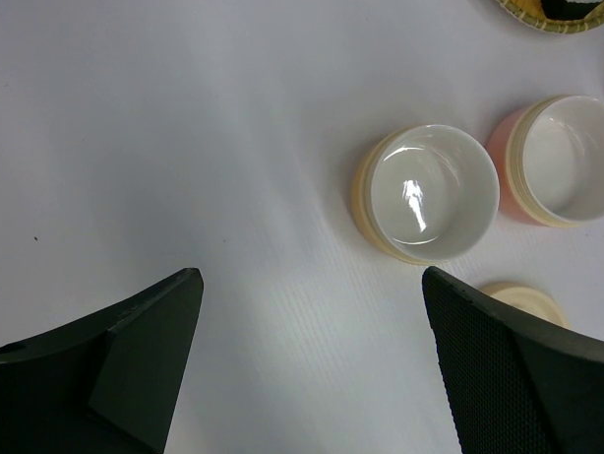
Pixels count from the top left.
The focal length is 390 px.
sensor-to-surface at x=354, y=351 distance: 35.2cm
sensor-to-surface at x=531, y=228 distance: 37.2cm
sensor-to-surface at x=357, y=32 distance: 34.4cm
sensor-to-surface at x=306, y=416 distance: 34.8cm
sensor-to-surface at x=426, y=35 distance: 35.2cm
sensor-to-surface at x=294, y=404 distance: 34.6cm
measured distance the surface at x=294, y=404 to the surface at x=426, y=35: 35.9cm
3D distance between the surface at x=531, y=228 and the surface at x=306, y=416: 28.1cm
